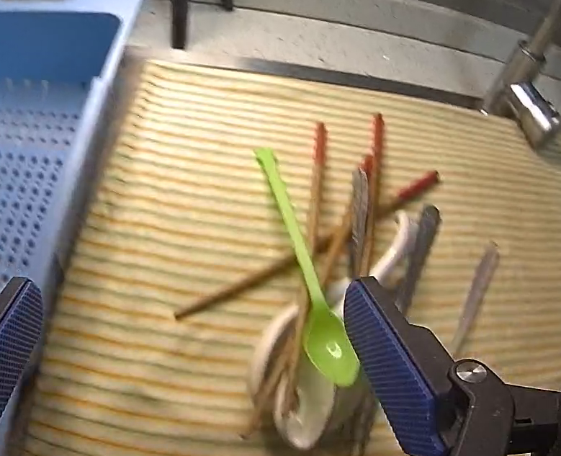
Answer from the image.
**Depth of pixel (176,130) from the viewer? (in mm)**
296 millimeters.

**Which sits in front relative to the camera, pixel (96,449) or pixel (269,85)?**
Pixel (96,449).

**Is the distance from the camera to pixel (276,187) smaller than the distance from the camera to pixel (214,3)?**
Yes.

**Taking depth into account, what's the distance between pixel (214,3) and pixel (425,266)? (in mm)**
360 millimeters.

